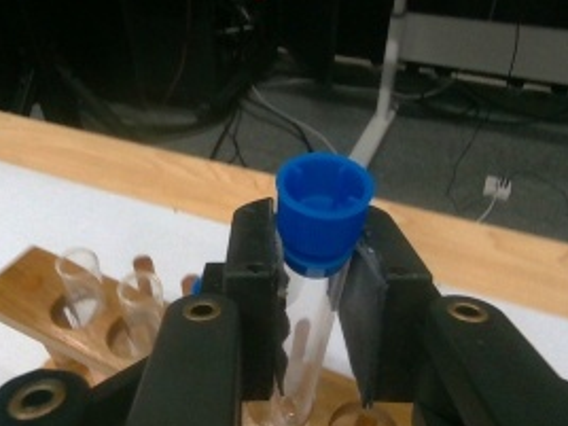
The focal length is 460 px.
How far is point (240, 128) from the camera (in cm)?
170.9
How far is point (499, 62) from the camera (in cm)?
143.0
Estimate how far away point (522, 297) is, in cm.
31.8
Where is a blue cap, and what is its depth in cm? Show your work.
Location: (323, 185)
Opposite edges: (325, 153), (325, 274)
Span in the image = 274 - 153 = 121 px
True span ≈ 2.2 cm
Distance = focal length * true span / span in the image = 460 * 2.2 / 121 = 8.4 cm
